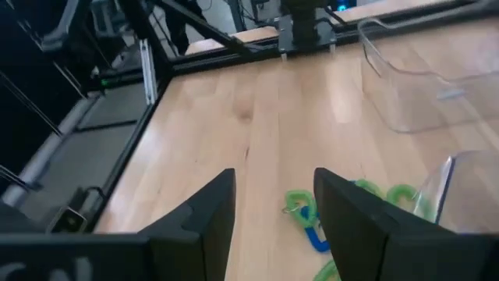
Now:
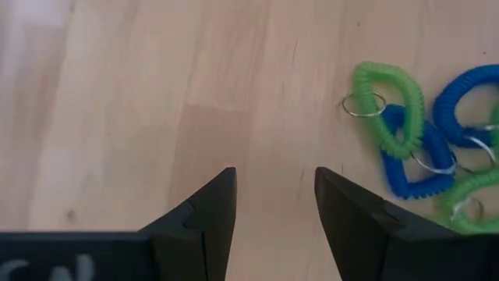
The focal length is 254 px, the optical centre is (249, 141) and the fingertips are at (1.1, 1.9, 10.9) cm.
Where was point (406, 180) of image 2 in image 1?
[319, 240]
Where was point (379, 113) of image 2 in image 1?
[297, 208]
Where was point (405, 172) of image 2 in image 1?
[320, 237]
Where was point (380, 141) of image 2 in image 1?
[301, 222]
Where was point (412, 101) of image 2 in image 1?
[309, 202]
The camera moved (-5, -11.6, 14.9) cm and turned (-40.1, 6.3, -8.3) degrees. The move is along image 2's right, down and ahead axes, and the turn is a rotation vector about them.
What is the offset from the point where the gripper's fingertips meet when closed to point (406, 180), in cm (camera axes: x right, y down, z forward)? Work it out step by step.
Same point in image 1: (319, 240)
Lens distortion: small
With the camera's turn undone = (319, 240) rotated by (40.1, -6.3, 8.3) degrees = (286, 62)
Shift in x = 286 - 406 = -120 px
Pixels from centre = 286 - 249 = 37 px
Depth = (focal length * move right - pixels from centre * move ahead) / shift = (254 * (-5) - 37 * 14.9) / (-120) = (-1270 - 551.3) / (-120) = -1821.3 / (-120) = 15.2 cm
Right of the camera = (x - centre x) * depth / focal length = (406 - 249) * 15.2 / 254 = 9.4 cm
Down from the camera = (y - centre y) * depth / focal length = (180 - 141) * 15.2 / 254 = 2.3 cm
Offset = (right, down, depth) - fingertips = (9.4, 2.3, 15.2) - (1.1, 1.9, 10.9) = (8.3, 0.4, 4.3) cm
If I closed now, would that point be between the fingertips? no
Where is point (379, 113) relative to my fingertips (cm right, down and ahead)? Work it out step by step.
Same point in image 1: (297, 208)
Lens distortion: small
With the camera's turn undone = (297, 208) rotated by (40.1, -6.3, 8.3) degrees = (273, 26)
Shift in x = 273 - 379 = -106 px
Pixels from centre = 273 - 249 = 24 px
Depth = (focal length * move right - pixels from centre * move ahead) / shift = (254 * (-5) - 24 * 14.9) / (-106) = (-1270 - 357.6) / (-106) = -1627.6 / (-106) = 15.4 cm
Right of the camera = (x - centre x) * depth / focal length = (379 - 249) * 15.4 / 254 = 7.9 cm
Down from the camera = (y - centre y) * depth / focal length = (113 - 141) * 15.4 / 254 = -1.7 cm
Offset = (right, down, depth) - fingertips = (7.9, -1.7, 15.4) - (1.1, 1.9, 10.9) = (6.8, -3.6, 4.5) cm
If I closed now, would that point be between the fingertips? no
